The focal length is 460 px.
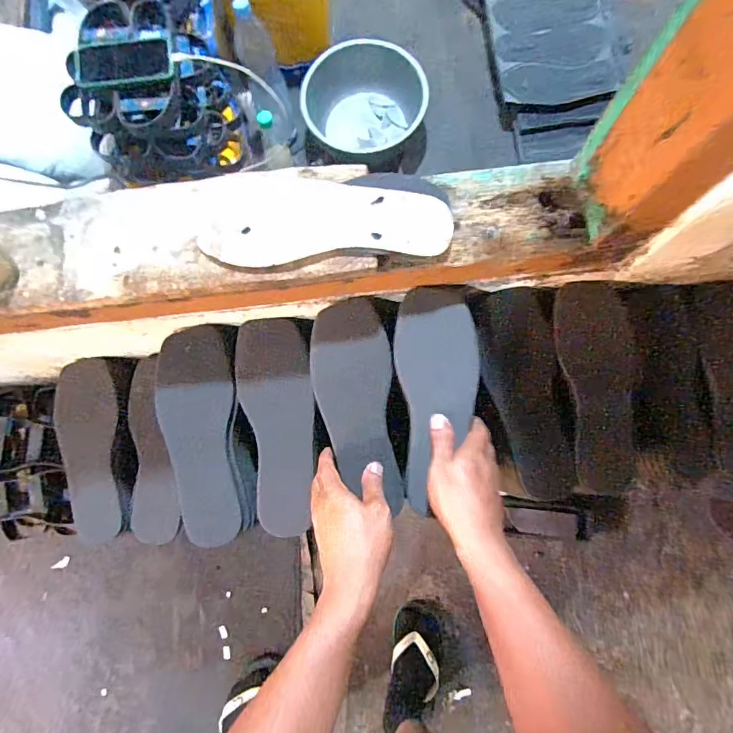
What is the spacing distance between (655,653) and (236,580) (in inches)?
36.12

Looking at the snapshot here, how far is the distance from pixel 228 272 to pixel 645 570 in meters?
1.08

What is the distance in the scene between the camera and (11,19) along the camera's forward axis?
49.57 inches

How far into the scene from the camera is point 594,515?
1.00m

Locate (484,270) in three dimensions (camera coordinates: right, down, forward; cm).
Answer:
(12.3, -10.0, 47.6)

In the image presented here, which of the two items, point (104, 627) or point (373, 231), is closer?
point (373, 231)

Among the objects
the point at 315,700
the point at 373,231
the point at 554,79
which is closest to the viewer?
the point at 315,700

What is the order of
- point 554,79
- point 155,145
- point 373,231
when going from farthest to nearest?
point 554,79 > point 155,145 > point 373,231

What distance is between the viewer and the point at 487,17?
1.11m

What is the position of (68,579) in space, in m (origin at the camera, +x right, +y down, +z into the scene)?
(-0.675, 0.481, 1.033)

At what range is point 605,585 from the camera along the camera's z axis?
1.01 m

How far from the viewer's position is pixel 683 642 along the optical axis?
3.230 ft

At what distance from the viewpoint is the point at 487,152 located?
3.844 ft

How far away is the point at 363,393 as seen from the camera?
519 mm

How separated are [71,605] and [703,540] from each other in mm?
1400

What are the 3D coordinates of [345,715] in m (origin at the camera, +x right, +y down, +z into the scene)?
(-0.047, 0.758, 0.991)

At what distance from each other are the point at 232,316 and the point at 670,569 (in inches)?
42.14

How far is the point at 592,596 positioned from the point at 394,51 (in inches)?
52.44

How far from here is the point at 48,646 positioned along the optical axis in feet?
3.32

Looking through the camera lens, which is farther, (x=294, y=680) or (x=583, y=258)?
(x=583, y=258)

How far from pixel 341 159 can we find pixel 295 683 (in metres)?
1.12

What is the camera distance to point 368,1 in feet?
4.35
